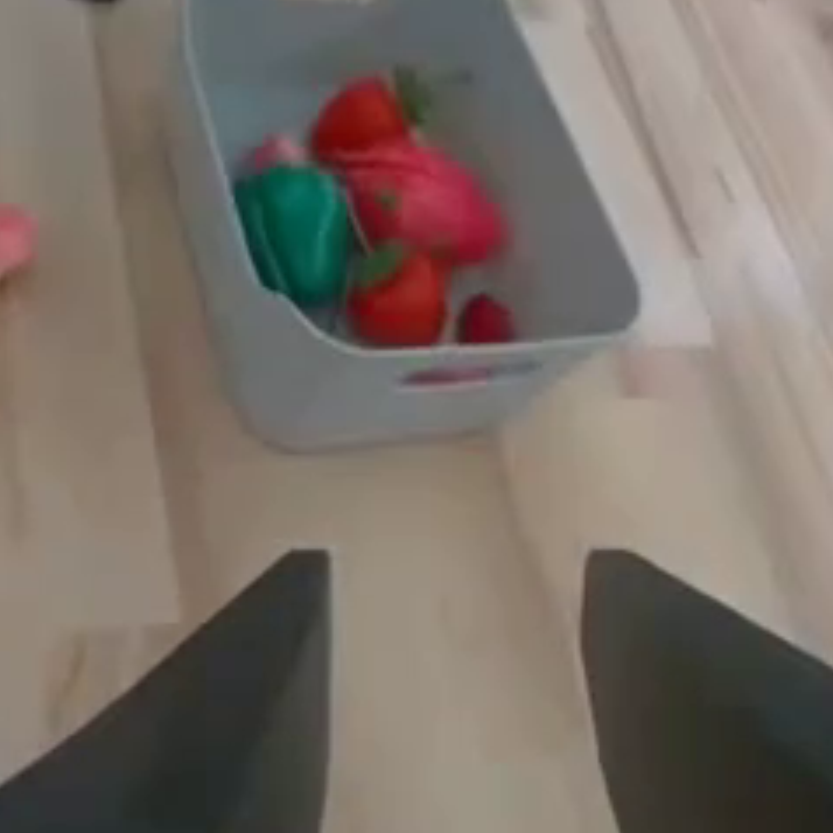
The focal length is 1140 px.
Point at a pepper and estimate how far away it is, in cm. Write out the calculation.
Pixel: (292, 208)
Endpoints: (279, 164), (321, 302)
Span in the image = √((321 − 279)² + (302 − 164)²) = 144 px
True span ≈ 5.3 cm
Distance from the camera = focal length × true span ÷ span in the image = 1140 × 5.3 ÷ 144 = 42.0 cm
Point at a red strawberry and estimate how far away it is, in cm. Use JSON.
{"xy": [481, 309], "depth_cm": 46.3}
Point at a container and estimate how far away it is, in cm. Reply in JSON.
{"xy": [278, 47], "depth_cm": 47.4}
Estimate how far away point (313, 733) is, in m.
0.088
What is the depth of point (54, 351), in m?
0.404
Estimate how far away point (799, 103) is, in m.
0.662
